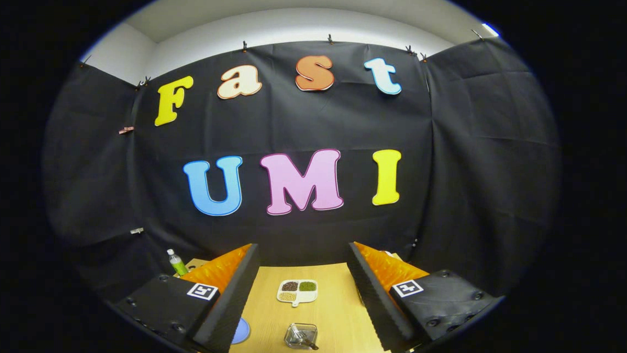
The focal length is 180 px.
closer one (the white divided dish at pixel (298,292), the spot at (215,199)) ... The white divided dish at pixel (298,292).
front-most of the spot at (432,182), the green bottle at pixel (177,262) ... The green bottle at pixel (177,262).
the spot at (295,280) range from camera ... 663 mm.
